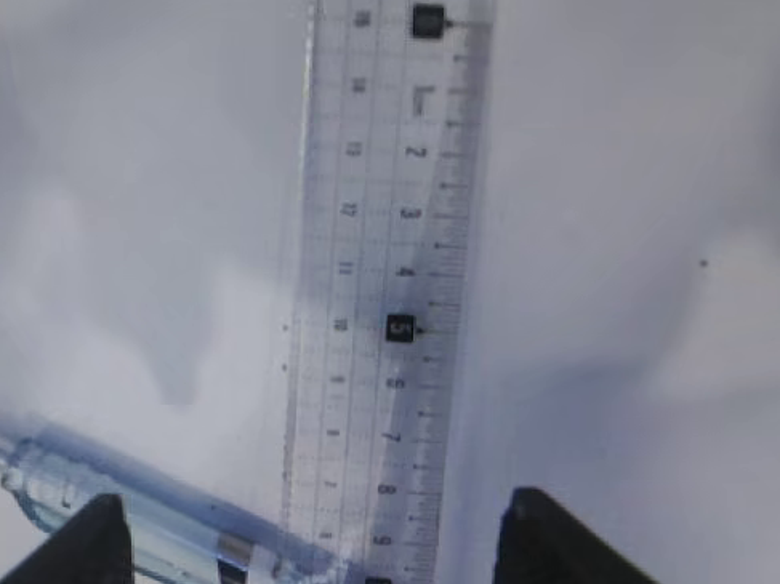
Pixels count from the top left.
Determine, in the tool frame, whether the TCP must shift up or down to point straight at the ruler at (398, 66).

up

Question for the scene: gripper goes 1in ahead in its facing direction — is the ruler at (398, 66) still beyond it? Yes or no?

yes

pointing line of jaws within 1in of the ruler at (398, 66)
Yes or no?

no

